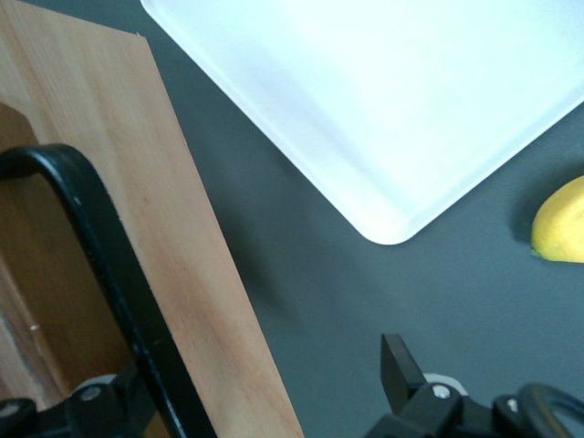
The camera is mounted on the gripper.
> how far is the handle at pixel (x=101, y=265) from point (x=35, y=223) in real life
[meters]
0.045
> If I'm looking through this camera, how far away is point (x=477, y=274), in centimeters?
33.1
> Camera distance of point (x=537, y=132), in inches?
10.9
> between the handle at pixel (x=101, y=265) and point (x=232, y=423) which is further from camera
point (x=232, y=423)
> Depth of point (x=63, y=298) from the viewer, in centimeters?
12.9
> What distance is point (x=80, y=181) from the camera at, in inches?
4.2
